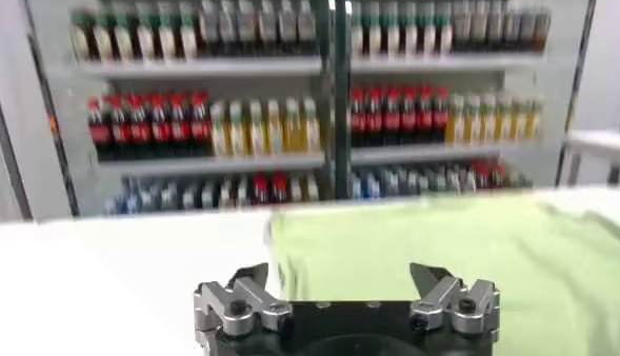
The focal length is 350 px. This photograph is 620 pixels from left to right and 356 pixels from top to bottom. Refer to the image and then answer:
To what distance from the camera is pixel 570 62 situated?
4.318 ft

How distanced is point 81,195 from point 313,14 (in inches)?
41.83

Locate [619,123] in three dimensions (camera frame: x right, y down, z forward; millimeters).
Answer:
(2116, -370, 2272)

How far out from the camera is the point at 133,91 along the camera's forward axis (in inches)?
49.00

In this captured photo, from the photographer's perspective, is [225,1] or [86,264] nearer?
[86,264]

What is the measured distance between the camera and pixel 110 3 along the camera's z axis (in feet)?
3.833

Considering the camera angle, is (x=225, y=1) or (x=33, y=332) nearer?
(x=33, y=332)

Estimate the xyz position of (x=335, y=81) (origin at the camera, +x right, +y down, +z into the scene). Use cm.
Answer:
(8.9, -33.5, 121.0)

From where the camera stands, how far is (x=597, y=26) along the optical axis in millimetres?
2035

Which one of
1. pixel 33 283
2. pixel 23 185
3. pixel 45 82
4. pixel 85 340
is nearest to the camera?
pixel 85 340

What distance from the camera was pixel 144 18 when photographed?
112.7 cm

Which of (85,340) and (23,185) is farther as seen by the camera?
(23,185)

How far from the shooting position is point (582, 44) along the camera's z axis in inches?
50.61

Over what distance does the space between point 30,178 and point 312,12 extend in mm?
1800

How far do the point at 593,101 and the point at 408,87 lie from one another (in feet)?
5.631

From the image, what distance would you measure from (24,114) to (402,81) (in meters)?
1.863

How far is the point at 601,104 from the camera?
2227 mm

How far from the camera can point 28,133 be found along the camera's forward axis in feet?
5.998

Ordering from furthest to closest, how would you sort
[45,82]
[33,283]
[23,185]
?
[23,185]
[45,82]
[33,283]

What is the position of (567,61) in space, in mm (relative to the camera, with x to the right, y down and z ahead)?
(1017, -458, 1320)

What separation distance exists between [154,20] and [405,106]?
903 mm

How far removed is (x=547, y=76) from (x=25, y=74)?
2406mm

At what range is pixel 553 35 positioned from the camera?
1.393 meters
